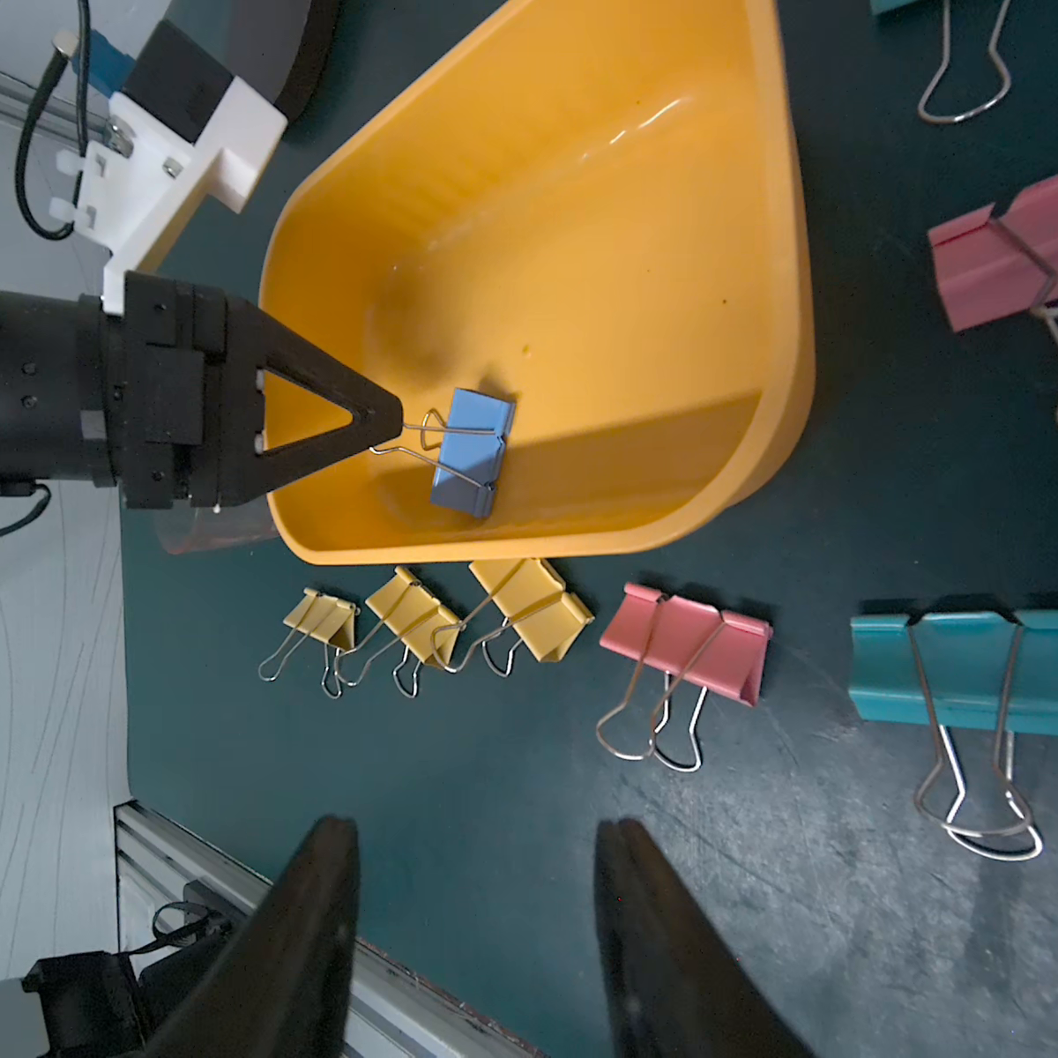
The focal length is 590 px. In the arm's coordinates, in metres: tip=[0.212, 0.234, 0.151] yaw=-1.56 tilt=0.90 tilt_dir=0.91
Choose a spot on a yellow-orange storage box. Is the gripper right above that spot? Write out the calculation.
Yellow-orange storage box: pixel (607, 231)
Going straight down, the gripper lands at: (761, 702)
Error right in the picture ≈ -0.054 m
Error up in the picture ≈ 0.164 m
Picture right, in the arm's axes = (cos(yaw), sin(yaw)) = (cos(-1.56), sin(-1.56)) = (0.011, -1.000)
Picture up, in the arm's axes = (-sin(yaw), cos(yaw)) = (1.000, 0.011)
Move = error right × picture right + error up × picture up = -0.054 × (0.011, -1.000) + 0.164 × (1.000, 0.011) = (0.163, 0.056) m
Goal = tip + move = (0.212, 0.234) + (0.163, 0.056) = (0.375, 0.290) m
Length of the move = √(0.163² + 0.056²) = 0.172 m
Lined up (within 0.02 m)? 0.172 ≥ 0.02, so no
